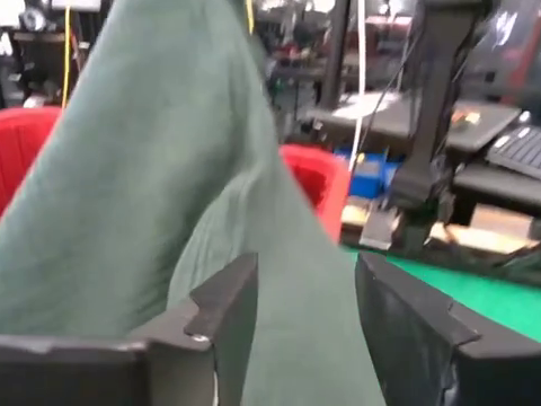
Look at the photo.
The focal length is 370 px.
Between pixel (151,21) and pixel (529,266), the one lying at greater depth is pixel (529,266).
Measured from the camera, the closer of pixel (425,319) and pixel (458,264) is pixel (425,319).
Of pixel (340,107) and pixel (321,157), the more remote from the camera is pixel (340,107).
